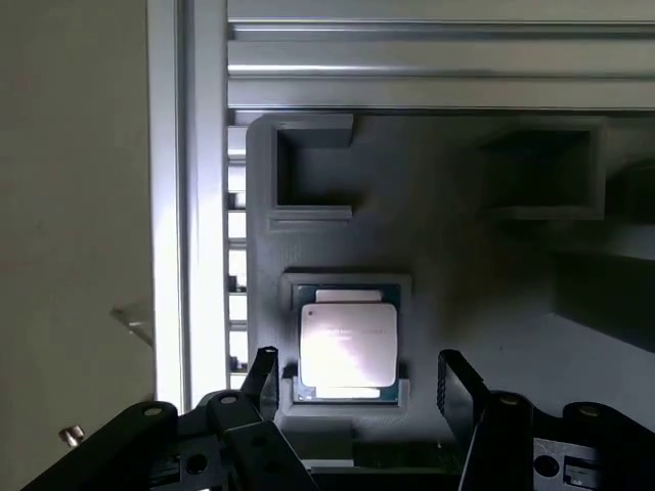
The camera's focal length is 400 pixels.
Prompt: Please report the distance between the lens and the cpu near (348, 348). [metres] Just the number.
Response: 0.174

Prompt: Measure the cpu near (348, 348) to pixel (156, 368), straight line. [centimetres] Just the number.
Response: 9.8

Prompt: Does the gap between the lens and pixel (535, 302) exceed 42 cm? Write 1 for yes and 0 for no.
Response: 0

